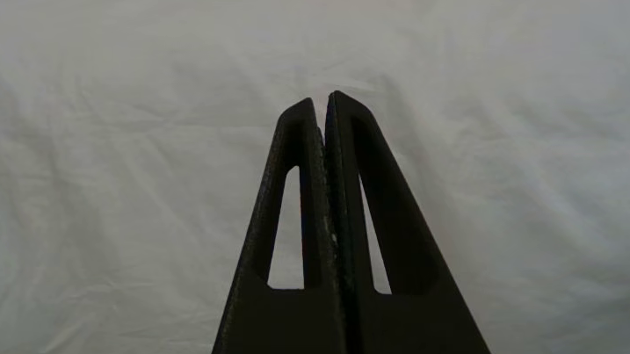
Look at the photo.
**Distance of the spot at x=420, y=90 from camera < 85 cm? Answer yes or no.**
Yes.

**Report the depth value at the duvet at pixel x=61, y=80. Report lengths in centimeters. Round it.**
The depth is 48 cm.

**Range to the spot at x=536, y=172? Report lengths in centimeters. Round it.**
Maybe 44 cm.

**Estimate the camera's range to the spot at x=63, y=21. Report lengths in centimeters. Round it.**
Roughly 50 cm.

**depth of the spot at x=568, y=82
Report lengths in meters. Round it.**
Close to 0.44 m.

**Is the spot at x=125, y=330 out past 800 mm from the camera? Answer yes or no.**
No.

